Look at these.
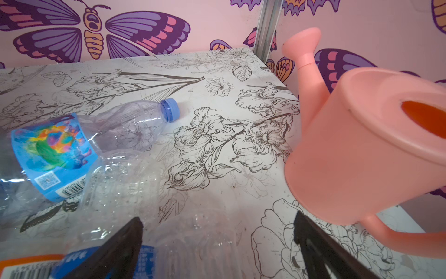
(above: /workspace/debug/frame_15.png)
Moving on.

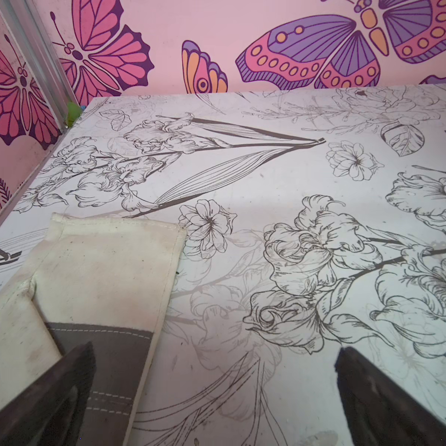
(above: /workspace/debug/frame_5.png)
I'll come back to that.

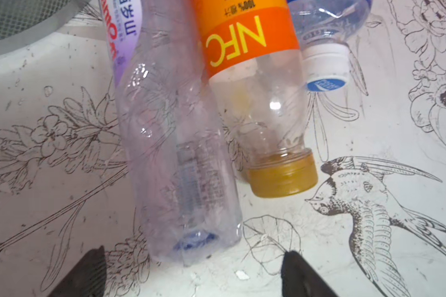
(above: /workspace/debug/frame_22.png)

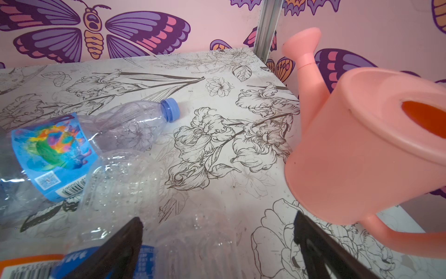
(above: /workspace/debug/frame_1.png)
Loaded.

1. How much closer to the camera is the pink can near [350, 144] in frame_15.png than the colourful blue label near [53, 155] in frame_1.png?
0.025 metres
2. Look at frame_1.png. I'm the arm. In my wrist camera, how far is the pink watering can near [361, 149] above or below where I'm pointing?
Up 0.032 metres
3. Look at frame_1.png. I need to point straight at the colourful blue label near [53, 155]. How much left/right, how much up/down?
Left 0.149 metres, up 0.012 metres
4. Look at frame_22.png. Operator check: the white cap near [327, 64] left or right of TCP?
Right
